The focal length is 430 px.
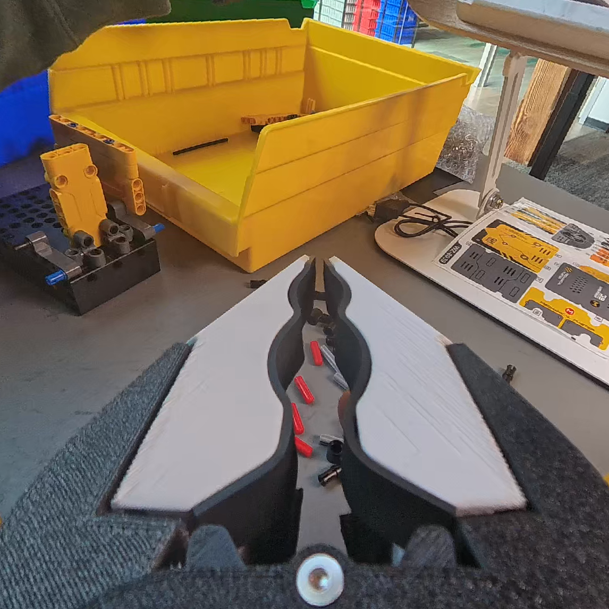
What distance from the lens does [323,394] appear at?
221 mm

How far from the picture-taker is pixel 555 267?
31.0cm

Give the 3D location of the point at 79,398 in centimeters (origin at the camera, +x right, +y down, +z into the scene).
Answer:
(-10.5, 4.5, 20.7)

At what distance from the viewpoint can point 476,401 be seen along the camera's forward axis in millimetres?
80

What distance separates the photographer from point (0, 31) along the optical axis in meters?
0.215

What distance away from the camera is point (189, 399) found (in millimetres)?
83

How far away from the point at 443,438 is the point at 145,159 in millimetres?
272

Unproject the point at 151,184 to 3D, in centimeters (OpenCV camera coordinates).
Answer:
(-9.7, -7.6, 27.8)

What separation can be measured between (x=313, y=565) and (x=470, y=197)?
0.406 meters

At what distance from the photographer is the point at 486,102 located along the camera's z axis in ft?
10.919

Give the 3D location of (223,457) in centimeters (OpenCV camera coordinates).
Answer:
(-1.3, 2.5, 7.1)

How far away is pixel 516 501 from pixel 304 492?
13.3 cm

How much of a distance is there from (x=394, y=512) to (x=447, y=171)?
17.16 inches

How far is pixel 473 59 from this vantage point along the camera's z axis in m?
4.157

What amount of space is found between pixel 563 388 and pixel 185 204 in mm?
248

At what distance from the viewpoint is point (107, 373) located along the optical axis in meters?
0.219

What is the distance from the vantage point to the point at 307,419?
0.686ft
